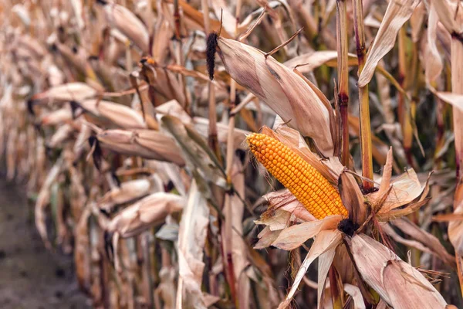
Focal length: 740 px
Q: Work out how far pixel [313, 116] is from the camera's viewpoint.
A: About 1096 mm
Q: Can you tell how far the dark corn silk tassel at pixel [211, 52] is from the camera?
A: About 1090 mm
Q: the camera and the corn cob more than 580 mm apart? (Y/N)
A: Y
